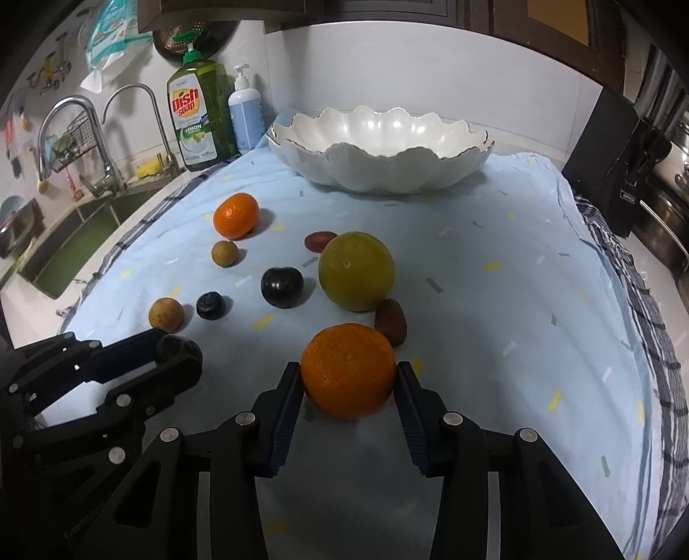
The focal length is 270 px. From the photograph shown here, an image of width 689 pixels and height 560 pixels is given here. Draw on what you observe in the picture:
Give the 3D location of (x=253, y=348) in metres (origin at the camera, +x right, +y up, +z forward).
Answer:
(-0.057, -0.031, 0.150)

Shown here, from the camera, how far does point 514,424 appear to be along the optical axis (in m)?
0.109

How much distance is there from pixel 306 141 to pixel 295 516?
41.7cm

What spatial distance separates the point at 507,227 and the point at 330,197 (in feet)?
0.617

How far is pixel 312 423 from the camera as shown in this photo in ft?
0.390

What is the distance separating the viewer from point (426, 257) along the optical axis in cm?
19.8

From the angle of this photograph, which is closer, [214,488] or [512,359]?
[214,488]

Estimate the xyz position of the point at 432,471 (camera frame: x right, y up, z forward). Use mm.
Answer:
(24, -50, 62)

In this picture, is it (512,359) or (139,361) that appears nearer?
(139,361)

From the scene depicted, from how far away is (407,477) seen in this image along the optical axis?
9.8cm

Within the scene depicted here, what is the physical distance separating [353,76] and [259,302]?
16.73 inches

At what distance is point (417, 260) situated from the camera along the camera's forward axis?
19.6cm

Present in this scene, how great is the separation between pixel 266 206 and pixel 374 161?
0.128 meters

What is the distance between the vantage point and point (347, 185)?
0.810ft

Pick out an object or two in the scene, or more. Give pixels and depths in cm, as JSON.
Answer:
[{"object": "orange", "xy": [348, 371], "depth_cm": 10.2}]

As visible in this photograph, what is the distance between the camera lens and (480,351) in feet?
0.462

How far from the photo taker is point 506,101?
1.011 feet

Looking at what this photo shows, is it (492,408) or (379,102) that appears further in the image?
(379,102)
